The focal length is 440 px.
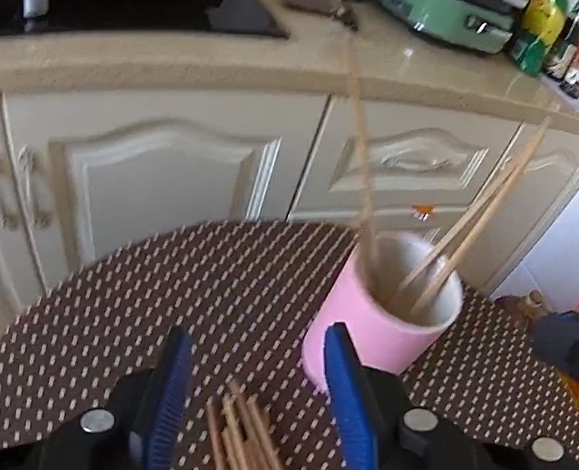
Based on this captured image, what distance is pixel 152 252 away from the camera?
36.3 cm

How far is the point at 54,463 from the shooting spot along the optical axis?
0.060 metres

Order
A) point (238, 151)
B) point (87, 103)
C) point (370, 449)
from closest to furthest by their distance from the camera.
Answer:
point (370, 449), point (87, 103), point (238, 151)

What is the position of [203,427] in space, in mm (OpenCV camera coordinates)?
(-58, 133, 277)

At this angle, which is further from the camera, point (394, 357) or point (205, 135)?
point (205, 135)

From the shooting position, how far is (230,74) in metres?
0.460

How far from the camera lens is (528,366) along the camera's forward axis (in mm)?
384

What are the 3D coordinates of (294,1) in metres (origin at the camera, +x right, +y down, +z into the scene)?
(0.013, -0.375, 0.630)

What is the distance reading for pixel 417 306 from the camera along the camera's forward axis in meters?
0.292

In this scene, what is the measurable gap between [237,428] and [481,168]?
2.198ft

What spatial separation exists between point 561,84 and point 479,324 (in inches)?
28.69

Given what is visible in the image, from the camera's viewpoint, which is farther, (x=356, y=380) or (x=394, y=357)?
(x=394, y=357)

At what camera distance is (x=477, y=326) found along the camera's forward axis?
40.4 cm

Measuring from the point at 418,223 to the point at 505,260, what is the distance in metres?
0.480

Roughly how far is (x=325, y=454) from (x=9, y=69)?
465 millimetres

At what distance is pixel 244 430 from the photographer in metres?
0.281

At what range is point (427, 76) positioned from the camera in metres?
0.581

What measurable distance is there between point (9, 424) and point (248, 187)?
1.509 ft

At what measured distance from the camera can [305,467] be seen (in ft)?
0.903

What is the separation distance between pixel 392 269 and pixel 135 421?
9.61 inches

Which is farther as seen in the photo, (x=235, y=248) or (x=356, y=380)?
(x=235, y=248)

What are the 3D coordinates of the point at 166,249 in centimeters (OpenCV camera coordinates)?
(-10.6, 1.3, 36.8)

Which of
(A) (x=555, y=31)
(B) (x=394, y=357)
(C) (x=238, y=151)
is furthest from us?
(A) (x=555, y=31)
